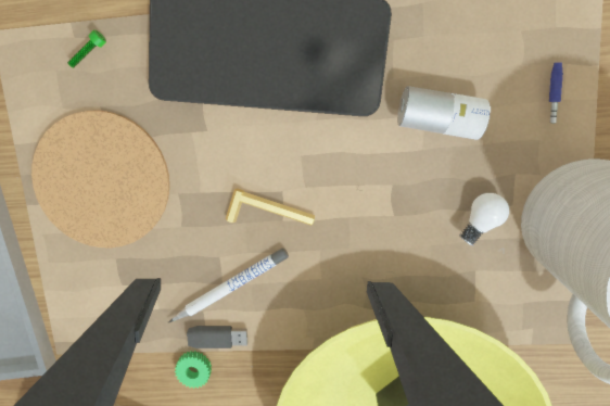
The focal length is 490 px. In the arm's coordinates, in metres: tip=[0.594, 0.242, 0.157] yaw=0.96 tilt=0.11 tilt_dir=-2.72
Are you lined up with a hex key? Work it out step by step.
Hex key: at (265, 205)
Going straight down, the gripper lands at: (289, 166)
Offset right in the picture ≈ -0.016 m
Offset up in the picture ≈ -0.027 m
Picture right, in the arm's axes = (cos(yaw), sin(yaw)) = (cos(0.96), sin(0.96)) = (0.574, 0.819)
Picture up, in the arm's axes = (-sin(yaw), cos(yaw)) = (-0.819, 0.574)
Move = offset right · picture right + offset up · picture up = -0.016 · (0.574, 0.819) + (-0.027) · (-0.819, 0.574) = (0.013, -0.029) m
New position = tip + move = (0.594, 0.242) + (0.013, -0.029) = (0.607, 0.213) m
Distance to move = √(0.013² + (-0.029)²) = 0.032 m
Lined up (within 0.02 m)? 0.032 ≥ 0.02, so no
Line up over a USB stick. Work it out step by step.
USB stick: at (216, 337)
Going straight down, the gripper lands at: (289, 166)
Offset right in the picture ≈ -0.051 m
Offset up in the picture ≈ -0.131 m
Picture right, in the arm's axes = (cos(yaw), sin(yaw)) = (cos(0.96), sin(0.96)) = (0.574, 0.819)
Picture up, in the arm's axes = (-sin(yaw), cos(yaw)) = (-0.819, 0.574)
Move = offset right · picture right + offset up · picture up = -0.051 · (0.574, 0.819) + (-0.131) · (-0.819, 0.574) = (0.078, -0.117) m
New position = tip + move = (0.594, 0.242) + (0.078, -0.117) = (0.672, 0.125) m
Distance to move = √(0.078² + (-0.117)²) = 0.141 m
Lined up to begin with (within 0.02 m)? 0.141 ≥ 0.02, so no
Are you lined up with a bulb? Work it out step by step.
Bulb: at (484, 216)
Going straight down, the gripper lands at: (289, 166)
Offset right in the picture ≈ 0.128 m
Offset up in the picture ≈ -0.024 m
Picture right, in the arm's axes = (cos(yaw), sin(yaw)) = (cos(0.96), sin(0.96)) = (0.574, 0.819)
Picture up, in the arm's axes = (-sin(yaw), cos(yaw)) = (-0.819, 0.574)
Move = offset right · picture right + offset up · picture up = 0.128 · (0.574, 0.819) + (-0.024) · (-0.819, 0.574) = (0.093, 0.091) m
New position = tip + move = (0.594, 0.242) + (0.093, 0.091) = (0.687, 0.333) m
Distance to move = √(0.093² + 0.091²) = 0.130 m
Lined up (within 0.02 m)? 0.130 ≥ 0.02, so no
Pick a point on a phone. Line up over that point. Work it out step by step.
Phone: at (268, 49)
Going straight down, the gripper lands at: (289, 166)
Offset right in the picture ≈ -0.015 m
Offset up in the picture ≈ 0.080 m
Picture right, in the arm's axes = (cos(yaw), sin(yaw)) = (cos(0.96), sin(0.96)) = (0.574, 0.819)
Picture up, in the arm's axes = (-sin(yaw), cos(yaw)) = (-0.819, 0.574)
Move = offset right · picture right + offset up · picture up = -0.015 · (0.574, 0.819) + 0.080 · (-0.819, 0.574) = (-0.074, 0.034) m
New position = tip + move = (0.594, 0.242) + (-0.074, 0.034) = (0.520, 0.276) m
Distance to move = √((-0.074)² + 0.034²) = 0.081 m
Lined up to begin with (within 0.02 m)? 0.081 ≥ 0.02, so no
